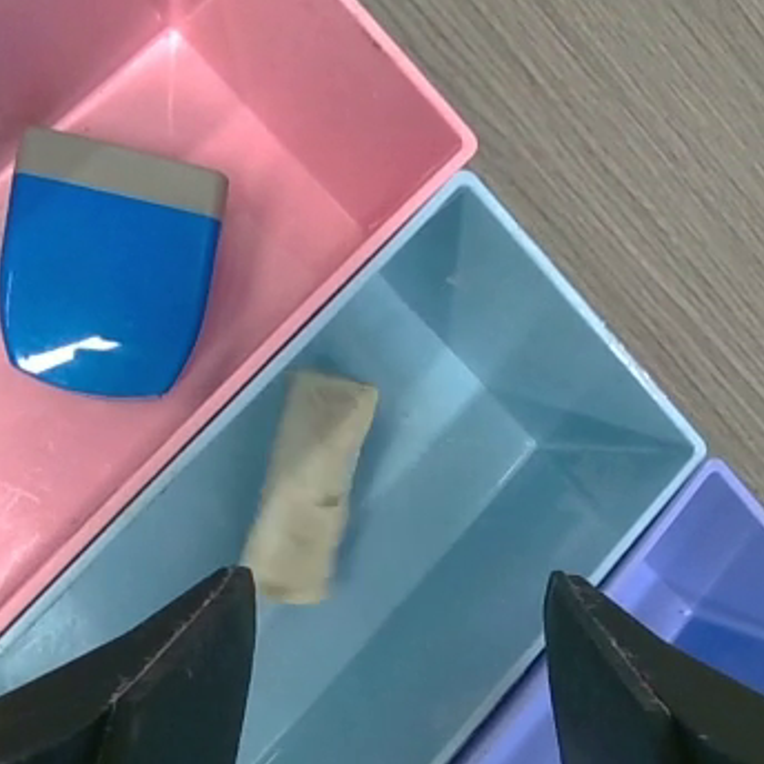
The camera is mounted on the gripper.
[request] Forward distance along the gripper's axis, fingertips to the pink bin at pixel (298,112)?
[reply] 10.2 centimetres
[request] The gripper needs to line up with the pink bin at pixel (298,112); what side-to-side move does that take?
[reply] Left 2.3 centimetres
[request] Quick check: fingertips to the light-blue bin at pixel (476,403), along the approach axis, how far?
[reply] 8.3 centimetres
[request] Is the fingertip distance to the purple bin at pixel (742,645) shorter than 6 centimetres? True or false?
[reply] False
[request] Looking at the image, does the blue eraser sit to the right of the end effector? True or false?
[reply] False
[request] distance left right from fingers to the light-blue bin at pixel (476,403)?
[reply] Right 1.9 centimetres
